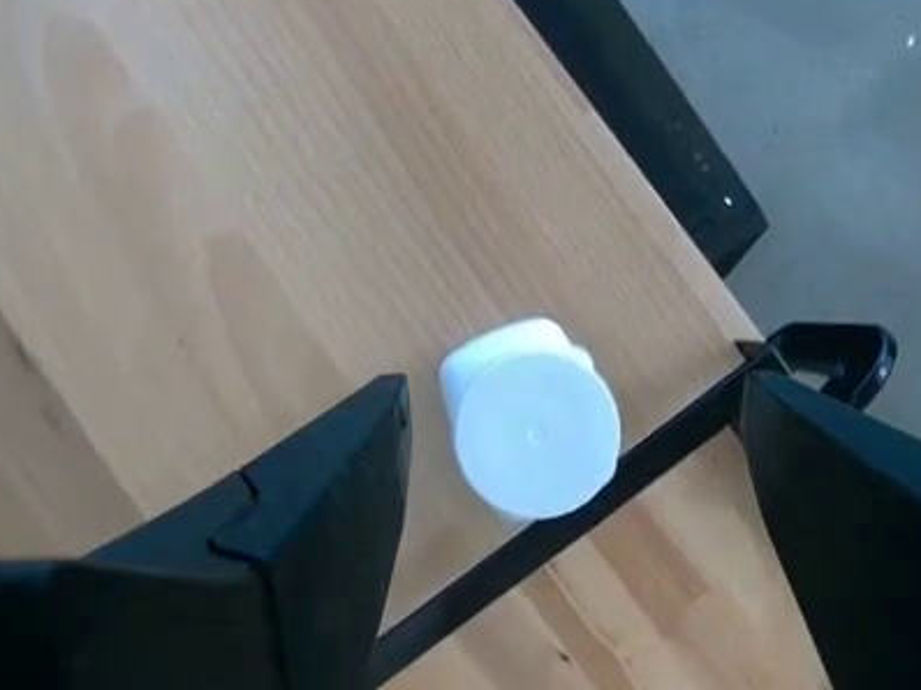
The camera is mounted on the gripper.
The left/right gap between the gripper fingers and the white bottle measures 0.7 cm to the left.
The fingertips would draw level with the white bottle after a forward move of 5.5 cm.
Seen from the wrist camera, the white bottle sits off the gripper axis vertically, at 3.7 cm down.
